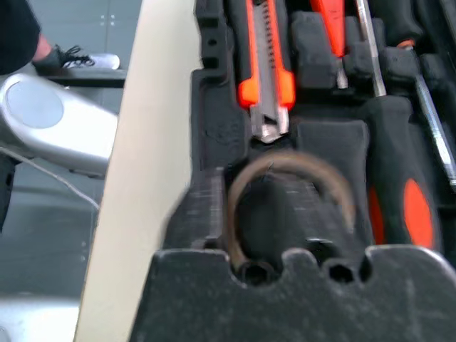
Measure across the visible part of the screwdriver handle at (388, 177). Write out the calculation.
Real size ~ 2.2 cm
Edge pixels: (369, 181), (420, 171)
Size in the image = sqrt((420 - 369)**2 + (181 - 171)**2) = 52 px
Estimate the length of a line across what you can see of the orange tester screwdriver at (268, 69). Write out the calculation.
Real size ~ 2.9 cm
Edge pixels: (237, 73), (291, 67)
Size in the image = sqrt((291 - 237)**2 + (73 - 67)**2) = 54 px
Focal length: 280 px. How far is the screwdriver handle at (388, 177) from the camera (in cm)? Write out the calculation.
Distance = focal length * real size / size in the image = 280 * 2.2 / 52 = 11.8 cm
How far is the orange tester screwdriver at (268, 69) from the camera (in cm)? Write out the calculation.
Distance = focal length * real size / size in the image = 280 * 2.9 / 54 = 15.0 cm
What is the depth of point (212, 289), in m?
0.052
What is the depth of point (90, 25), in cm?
112.8
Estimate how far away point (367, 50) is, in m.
0.152
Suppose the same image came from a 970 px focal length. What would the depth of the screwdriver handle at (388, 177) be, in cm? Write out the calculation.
Distance = focal length * real size / size in the image = 970 * 2.2 / 52 = 41.0 cm
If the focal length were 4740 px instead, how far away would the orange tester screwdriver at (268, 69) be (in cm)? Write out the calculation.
Distance = focal length * real size / size in the image = 4740 * 2.9 / 54 = 254.6 cm
